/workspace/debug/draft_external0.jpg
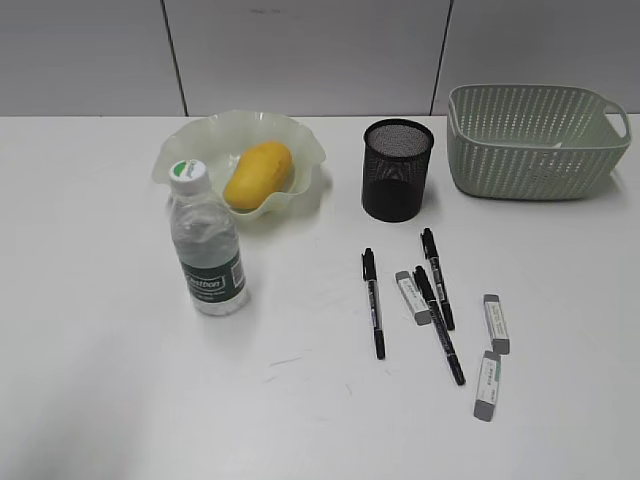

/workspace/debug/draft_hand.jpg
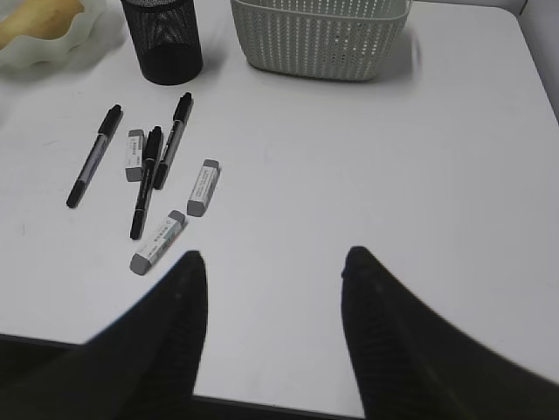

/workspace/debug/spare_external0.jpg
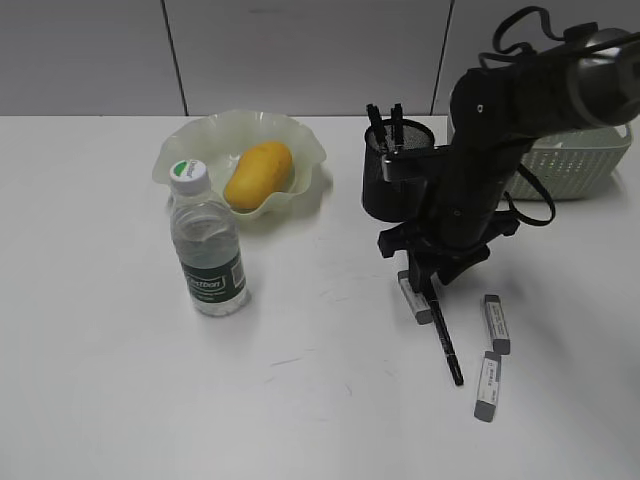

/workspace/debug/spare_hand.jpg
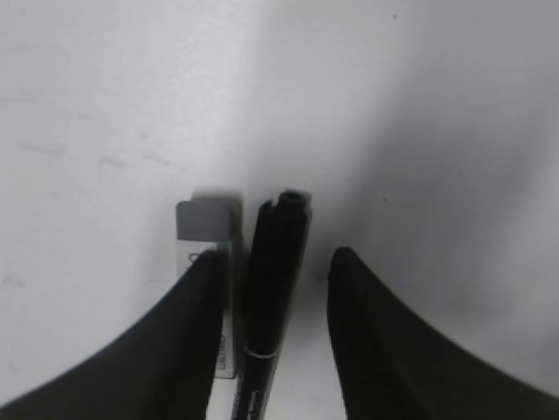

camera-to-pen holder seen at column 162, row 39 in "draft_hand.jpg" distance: 45.6 cm.
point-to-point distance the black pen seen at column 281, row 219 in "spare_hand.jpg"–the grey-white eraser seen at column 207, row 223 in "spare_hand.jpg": 1.9 cm.
